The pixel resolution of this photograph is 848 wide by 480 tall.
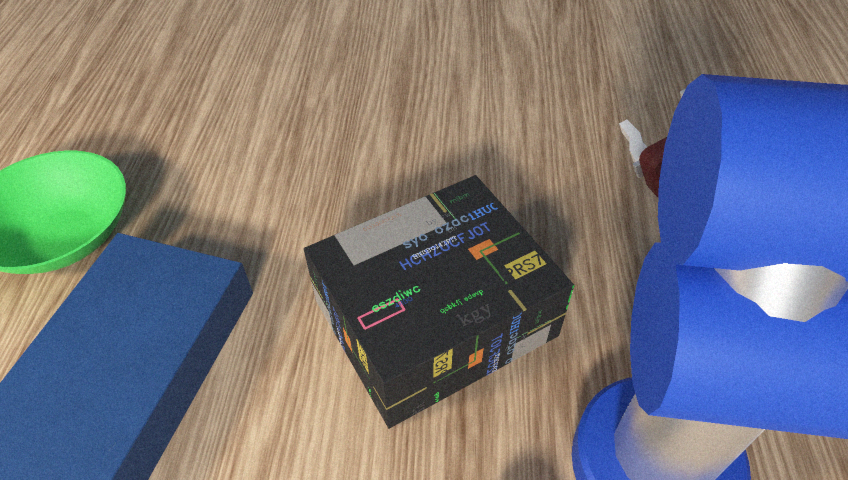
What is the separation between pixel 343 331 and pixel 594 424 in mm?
213

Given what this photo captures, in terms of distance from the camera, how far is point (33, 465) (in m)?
0.46

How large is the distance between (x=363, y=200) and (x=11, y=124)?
17.86 inches

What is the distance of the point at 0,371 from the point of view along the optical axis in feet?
1.85

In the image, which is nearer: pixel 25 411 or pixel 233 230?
pixel 25 411

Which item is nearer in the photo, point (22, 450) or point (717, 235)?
point (717, 235)

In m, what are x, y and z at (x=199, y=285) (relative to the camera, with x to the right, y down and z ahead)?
(-0.197, 0.040, 0.561)

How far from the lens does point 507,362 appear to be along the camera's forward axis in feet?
1.84

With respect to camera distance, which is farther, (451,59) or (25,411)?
(451,59)

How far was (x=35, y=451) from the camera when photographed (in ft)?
1.53

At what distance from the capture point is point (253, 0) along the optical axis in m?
0.95

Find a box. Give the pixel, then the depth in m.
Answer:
(436, 296), 0.514 m

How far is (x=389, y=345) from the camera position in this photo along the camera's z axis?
0.49m

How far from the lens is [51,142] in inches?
29.74

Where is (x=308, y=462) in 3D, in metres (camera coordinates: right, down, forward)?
(-0.092, 0.178, 0.511)

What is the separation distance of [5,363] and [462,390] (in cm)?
40.6

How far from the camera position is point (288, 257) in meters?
0.64

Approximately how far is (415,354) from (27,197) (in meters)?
0.47
